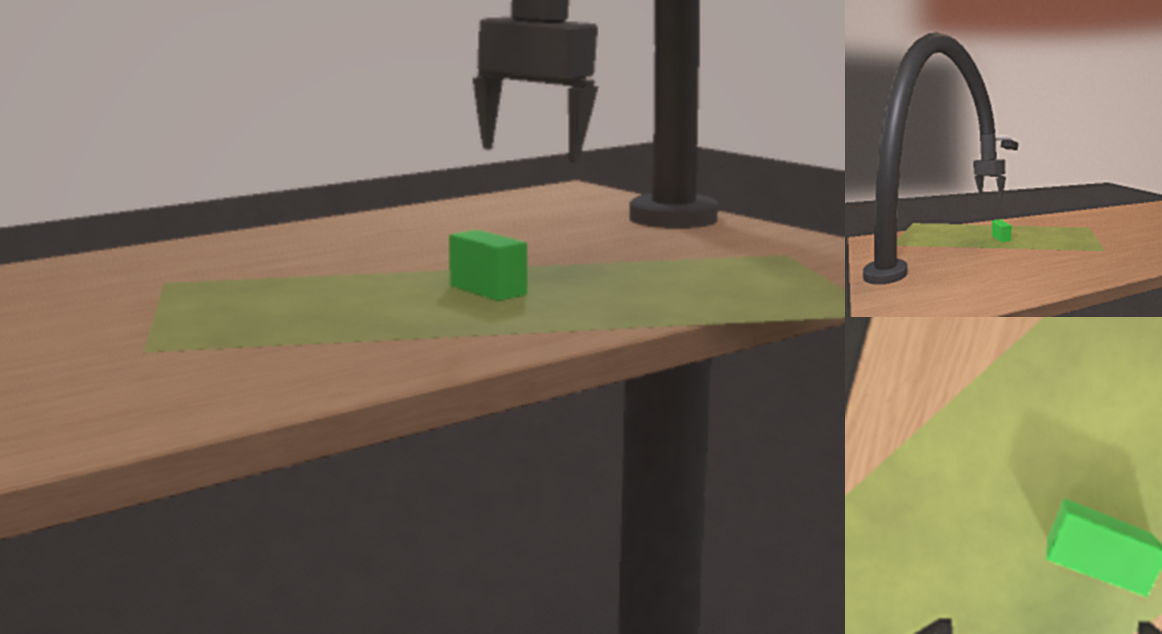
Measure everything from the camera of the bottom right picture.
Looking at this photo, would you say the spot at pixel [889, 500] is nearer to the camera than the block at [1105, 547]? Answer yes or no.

No

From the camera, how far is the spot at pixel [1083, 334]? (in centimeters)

In camera coordinates, the spot at pixel [1083, 334] has a depth of 23.6cm.

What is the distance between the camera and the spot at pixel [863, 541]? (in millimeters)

Relative to the camera, the spot at pixel [863, 541] sits at a depth of 266mm.

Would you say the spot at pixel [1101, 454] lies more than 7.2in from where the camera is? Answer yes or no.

Yes

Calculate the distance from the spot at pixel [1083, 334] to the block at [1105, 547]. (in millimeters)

The actual distance between the spot at pixel [1083, 334] and the block at [1105, 547] is close to 126mm.

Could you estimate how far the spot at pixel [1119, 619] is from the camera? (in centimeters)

Relative to the camera, the spot at pixel [1119, 619] sits at a depth of 24.8cm.

